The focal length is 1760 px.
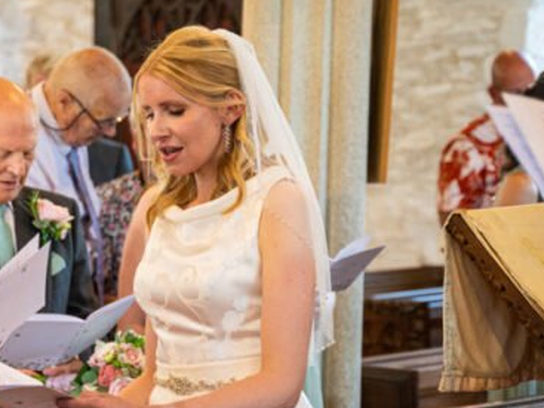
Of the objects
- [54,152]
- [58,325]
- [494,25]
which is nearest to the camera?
[58,325]

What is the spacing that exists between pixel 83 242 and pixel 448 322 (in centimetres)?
146

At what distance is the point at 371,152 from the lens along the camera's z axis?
22.7 ft

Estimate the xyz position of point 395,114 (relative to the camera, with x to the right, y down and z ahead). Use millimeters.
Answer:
(805, -585, 11818)

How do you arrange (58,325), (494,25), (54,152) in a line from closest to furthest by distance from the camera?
(58,325)
(54,152)
(494,25)

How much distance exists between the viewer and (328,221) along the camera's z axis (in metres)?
6.55

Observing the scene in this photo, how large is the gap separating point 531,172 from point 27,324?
4.33 feet

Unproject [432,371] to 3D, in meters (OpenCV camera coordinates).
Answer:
(0.62, 0.66, 6.97)

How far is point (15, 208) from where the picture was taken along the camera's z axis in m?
4.36

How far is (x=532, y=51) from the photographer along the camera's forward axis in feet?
37.2

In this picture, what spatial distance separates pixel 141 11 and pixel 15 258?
9.75 m

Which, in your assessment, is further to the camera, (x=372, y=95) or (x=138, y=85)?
(x=372, y=95)

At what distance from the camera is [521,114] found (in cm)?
235

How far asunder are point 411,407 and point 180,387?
116 inches

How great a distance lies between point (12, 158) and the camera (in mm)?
4189

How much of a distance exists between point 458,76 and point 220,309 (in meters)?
8.19

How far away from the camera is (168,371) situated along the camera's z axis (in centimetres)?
364

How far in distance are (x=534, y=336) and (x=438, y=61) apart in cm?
852

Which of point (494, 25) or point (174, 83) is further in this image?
point (494, 25)

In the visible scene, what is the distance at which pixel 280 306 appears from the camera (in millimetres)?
3403

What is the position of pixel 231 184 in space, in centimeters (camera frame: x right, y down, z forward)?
(-8, -4, 360)

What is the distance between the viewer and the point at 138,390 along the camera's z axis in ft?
12.4
